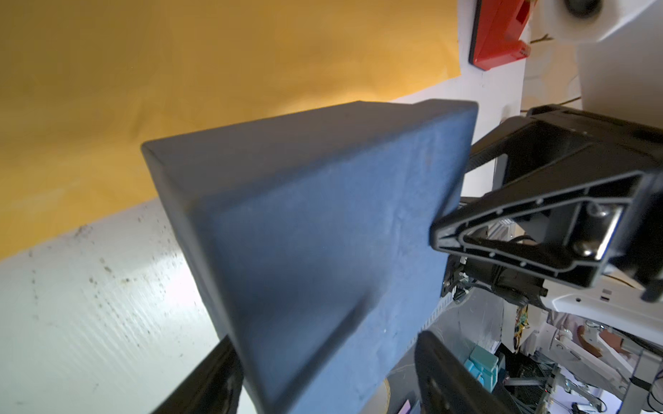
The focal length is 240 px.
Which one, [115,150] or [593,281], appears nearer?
[593,281]

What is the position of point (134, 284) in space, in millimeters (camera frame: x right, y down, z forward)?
(-149, 55, 181)

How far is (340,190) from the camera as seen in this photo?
0.258 feet

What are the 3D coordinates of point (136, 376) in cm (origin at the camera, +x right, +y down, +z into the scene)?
(-16.1, 13.1, 19.7)

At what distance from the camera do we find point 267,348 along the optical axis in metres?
0.08

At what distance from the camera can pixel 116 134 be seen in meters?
0.16

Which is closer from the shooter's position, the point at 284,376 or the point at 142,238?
the point at 284,376

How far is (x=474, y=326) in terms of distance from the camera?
0.67 metres

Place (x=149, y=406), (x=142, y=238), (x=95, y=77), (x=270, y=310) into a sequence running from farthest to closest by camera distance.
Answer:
(x=149, y=406) → (x=142, y=238) → (x=95, y=77) → (x=270, y=310)

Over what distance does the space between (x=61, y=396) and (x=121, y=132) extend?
7.20 inches

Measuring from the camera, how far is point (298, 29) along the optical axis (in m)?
0.21

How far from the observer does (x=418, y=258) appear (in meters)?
0.14

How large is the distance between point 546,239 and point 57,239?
29.8cm

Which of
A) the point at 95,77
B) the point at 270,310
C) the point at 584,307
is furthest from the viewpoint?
the point at 584,307

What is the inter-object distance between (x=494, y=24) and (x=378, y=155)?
0.42 meters

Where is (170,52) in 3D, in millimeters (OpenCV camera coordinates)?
(-110, -99, 165)

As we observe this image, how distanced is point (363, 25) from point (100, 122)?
243mm

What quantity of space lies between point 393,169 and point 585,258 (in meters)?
0.12

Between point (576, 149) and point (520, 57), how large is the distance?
0.34 m

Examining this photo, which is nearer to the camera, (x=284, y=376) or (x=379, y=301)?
(x=284, y=376)

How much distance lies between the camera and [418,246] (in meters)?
0.13

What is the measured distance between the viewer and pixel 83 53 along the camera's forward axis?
142 mm

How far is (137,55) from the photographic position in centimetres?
15.5
